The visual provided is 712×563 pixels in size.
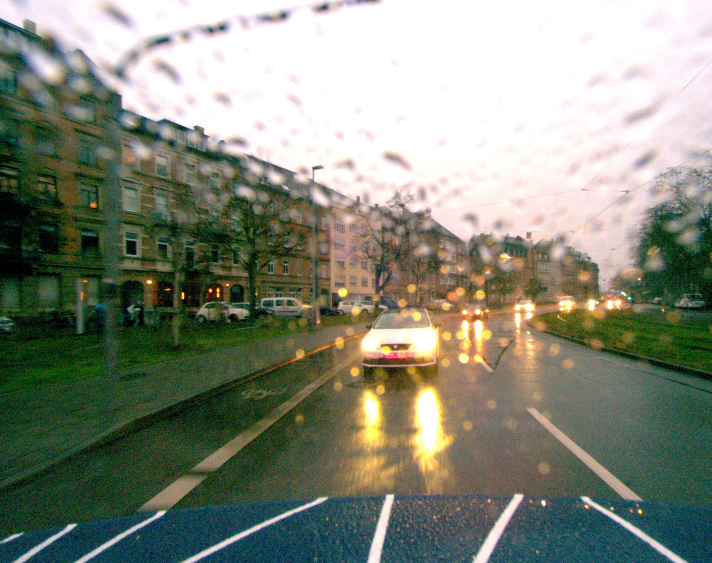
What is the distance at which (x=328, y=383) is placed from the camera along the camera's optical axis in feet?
27.3

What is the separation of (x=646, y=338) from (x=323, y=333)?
45.2ft

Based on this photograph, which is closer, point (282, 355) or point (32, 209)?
point (282, 355)

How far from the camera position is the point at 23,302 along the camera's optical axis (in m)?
28.4

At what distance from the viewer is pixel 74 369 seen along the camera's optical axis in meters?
10.0

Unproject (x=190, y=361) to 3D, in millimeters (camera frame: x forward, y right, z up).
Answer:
(10961, -4513, -2254)

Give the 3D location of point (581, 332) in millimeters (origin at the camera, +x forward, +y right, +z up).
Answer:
(15593, 9839, -2215)

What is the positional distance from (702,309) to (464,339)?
127 feet

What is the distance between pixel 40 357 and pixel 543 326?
2066 centimetres

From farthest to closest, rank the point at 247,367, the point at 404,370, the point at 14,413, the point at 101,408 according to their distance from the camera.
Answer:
the point at 247,367
the point at 404,370
the point at 14,413
the point at 101,408

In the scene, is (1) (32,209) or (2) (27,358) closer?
(2) (27,358)

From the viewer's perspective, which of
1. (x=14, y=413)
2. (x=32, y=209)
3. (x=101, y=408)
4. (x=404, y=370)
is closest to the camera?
(x=101, y=408)

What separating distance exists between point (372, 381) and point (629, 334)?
41.6 feet

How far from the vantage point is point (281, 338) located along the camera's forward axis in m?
17.0

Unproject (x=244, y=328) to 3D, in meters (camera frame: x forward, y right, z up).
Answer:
(22.09, -6.14, -2.69)

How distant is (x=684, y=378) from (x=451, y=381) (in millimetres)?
4427

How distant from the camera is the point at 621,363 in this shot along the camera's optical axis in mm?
8548

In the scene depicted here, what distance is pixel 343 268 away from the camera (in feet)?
186

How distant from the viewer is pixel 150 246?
35193 mm

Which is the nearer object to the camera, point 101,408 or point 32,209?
point 101,408

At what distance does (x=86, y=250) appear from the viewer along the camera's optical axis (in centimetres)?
3481

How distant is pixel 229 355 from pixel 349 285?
150ft

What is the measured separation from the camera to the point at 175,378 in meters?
8.64
